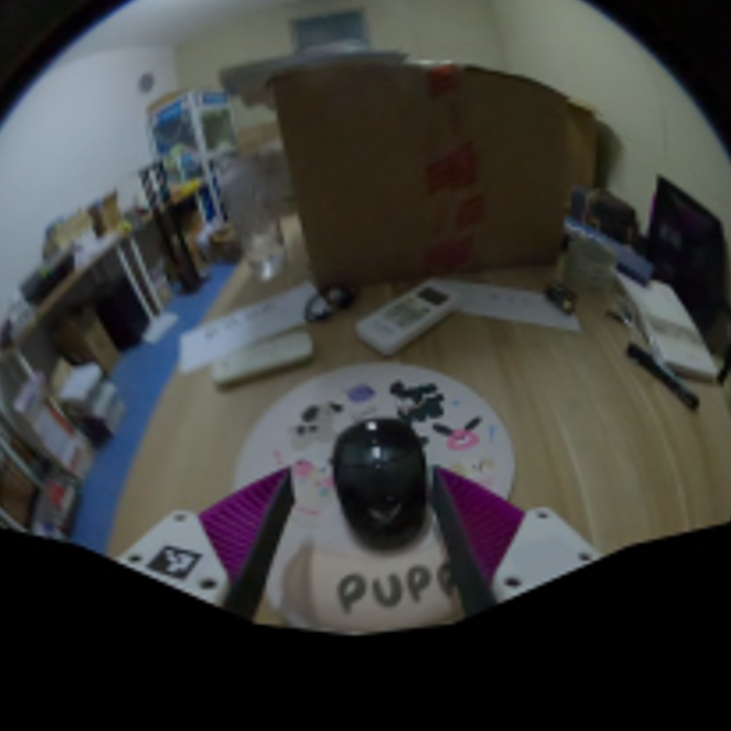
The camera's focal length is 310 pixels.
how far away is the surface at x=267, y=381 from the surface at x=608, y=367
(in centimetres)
39.1

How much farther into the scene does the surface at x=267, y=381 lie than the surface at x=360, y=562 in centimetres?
15.1

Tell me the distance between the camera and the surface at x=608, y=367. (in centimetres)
27.5

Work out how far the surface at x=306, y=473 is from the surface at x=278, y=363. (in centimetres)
13.6

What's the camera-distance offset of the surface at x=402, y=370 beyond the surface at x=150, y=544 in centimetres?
23.7

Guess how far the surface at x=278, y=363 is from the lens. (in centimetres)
32.8

